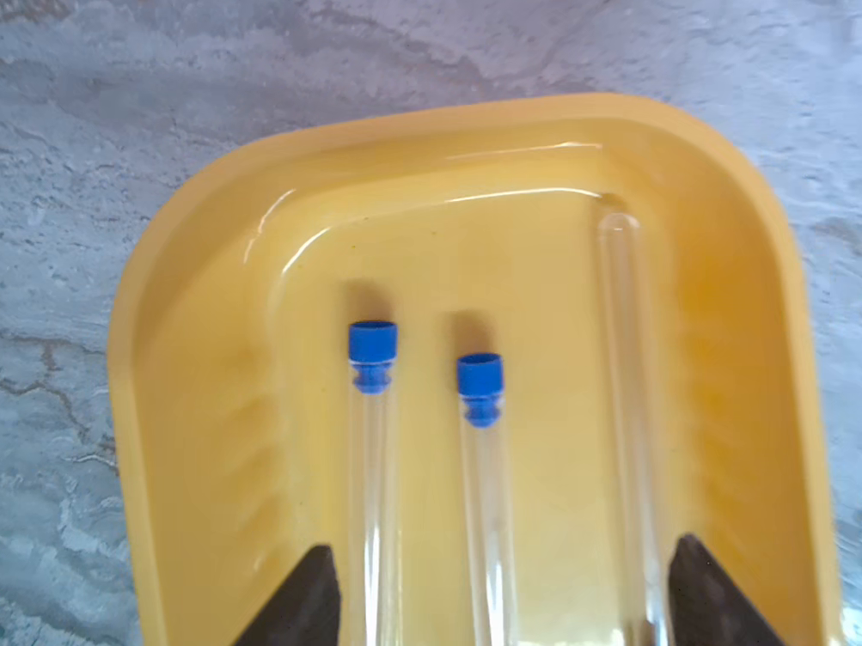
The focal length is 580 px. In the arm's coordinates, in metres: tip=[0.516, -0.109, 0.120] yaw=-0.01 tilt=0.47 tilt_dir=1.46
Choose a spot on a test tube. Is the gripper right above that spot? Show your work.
Test tube: at (475, 368)
Where the gripper would land: (492, 403)
Offset right in the picture ≈ -0.006 m
Offset up in the picture ≈ 0.012 m
Picture right, in the arm's axes = (cos(yaw), sin(yaw)) = (cos(-0.01), sin(-0.01)) = (1.000, -0.010)
Picture up, in the arm's axes = (-sin(yaw), cos(yaw)) = (0.010, 1.000)
Move = offset right × picture right + offset up × picture up = -0.006 × (1.000, -0.010) + 0.012 × (0.010, 1.000) = (-0.006, 0.012) m
Goal = tip + move = (0.516, -0.109) + (-0.006, 0.012) = (0.510, -0.097) m
Length of the move = √((-0.006)² + 0.012²) = 0.013 m
Lined up (within 0.02 m)? 0.013 < 0.02, so yes
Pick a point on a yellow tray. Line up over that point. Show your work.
Yellow tray: at (424, 222)
Where the gripper would land: (492, 403)
Offset right in the picture ≈ -0.023 m
Offset up in the picture ≈ 0.057 m
Picture right, in the arm's axes = (cos(yaw), sin(yaw)) = (cos(-0.01), sin(-0.01)) = (1.000, -0.010)
Picture up, in the arm's axes = (-sin(yaw), cos(yaw)) = (0.010, 1.000)
Move = offset right × picture right + offset up × picture up = -0.023 × (1.000, -0.010) + 0.057 × (0.010, 1.000) = (-0.022, 0.057) m
Goal = tip + move = (0.516, -0.109) + (-0.022, 0.057) = (0.494, -0.052) m
Length of the move = √((-0.022)² + 0.057²) = 0.061 m
Already lined up (within 0.02 m)? 0.061 ≥ 0.02, so no
